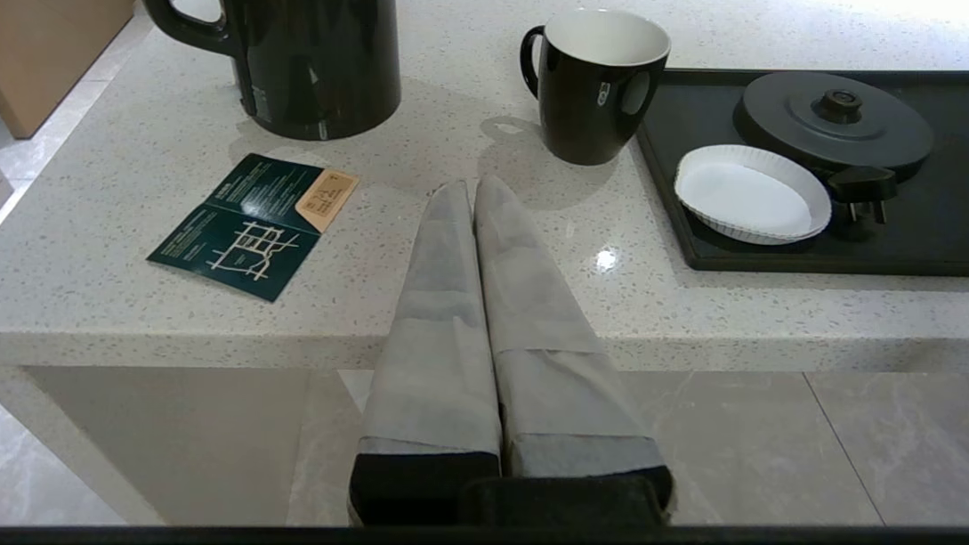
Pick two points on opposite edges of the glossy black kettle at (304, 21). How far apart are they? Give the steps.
True size ≈ 18.1 cm
Endpoints: (155, 21), (395, 21)
Apparent size = 395 - 155 = 240 px
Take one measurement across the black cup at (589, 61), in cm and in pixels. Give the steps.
True size ≈ 11.9 cm
Endpoints: (554, 153), (610, 10)
Apparent size = √((610 - 554)² + (153 - 10)²) = 154 px
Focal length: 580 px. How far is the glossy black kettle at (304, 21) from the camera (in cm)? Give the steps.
Distance = focal length · true size / apparent size = 580 · 18.1 / 240 = 43.7 cm
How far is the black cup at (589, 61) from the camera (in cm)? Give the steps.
Distance = focal length · true size / apparent size = 580 · 11.9 / 154 = 44.8 cm
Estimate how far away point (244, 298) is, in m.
0.367
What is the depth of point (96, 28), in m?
2.342
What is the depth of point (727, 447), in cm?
111.4
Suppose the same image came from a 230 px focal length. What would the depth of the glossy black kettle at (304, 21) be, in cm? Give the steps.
Distance = focal length · true size / apparent size = 230 · 18.1 / 240 = 17.3 cm
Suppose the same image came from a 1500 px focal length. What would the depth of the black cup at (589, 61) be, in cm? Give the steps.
Distance = focal length · true size / apparent size = 1500 · 11.9 / 154 = 115.9 cm
